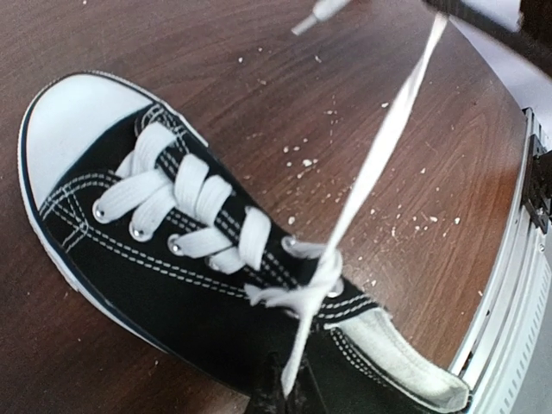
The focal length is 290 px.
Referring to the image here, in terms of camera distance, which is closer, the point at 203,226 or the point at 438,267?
the point at 203,226

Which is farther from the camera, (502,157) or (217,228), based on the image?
(502,157)

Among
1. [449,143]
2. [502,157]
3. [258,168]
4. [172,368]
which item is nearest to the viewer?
[172,368]

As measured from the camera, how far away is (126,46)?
160 mm

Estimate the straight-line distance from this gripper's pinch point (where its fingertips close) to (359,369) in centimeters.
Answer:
3.8

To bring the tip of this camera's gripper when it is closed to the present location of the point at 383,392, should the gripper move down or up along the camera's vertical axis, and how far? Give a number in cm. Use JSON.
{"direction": "down", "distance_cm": 2.5}

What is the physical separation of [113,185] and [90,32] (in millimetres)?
161

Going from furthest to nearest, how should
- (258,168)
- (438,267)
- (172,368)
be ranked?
(438,267) > (258,168) > (172,368)

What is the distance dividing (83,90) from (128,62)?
0.239 ft

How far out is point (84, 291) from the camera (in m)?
0.10

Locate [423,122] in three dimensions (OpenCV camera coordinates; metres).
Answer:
(0.131, -0.087, 0.241)

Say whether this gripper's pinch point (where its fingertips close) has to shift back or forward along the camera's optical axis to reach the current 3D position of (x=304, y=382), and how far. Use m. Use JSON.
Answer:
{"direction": "back", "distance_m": 0.021}

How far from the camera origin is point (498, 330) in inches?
8.13

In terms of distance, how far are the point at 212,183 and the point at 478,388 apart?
0.26 metres

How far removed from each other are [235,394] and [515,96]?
63.0 centimetres

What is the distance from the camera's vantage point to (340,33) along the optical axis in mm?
238

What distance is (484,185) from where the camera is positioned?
9.98 inches

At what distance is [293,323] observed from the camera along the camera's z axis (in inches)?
4.41

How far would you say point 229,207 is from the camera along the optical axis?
0.10 metres

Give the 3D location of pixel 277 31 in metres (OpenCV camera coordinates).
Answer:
(-0.005, -0.154, 0.210)

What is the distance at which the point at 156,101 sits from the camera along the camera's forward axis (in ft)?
0.40

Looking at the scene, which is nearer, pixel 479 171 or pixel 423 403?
pixel 423 403

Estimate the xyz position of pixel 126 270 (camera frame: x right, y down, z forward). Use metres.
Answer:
(-0.061, 0.021, 0.101)

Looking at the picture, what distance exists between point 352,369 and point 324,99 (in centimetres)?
17.8

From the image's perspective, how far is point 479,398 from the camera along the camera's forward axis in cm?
17.9

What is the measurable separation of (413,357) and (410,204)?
0.13m

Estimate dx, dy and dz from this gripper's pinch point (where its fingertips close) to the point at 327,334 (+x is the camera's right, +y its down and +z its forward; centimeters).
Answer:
(1.7, -0.3, 2.1)
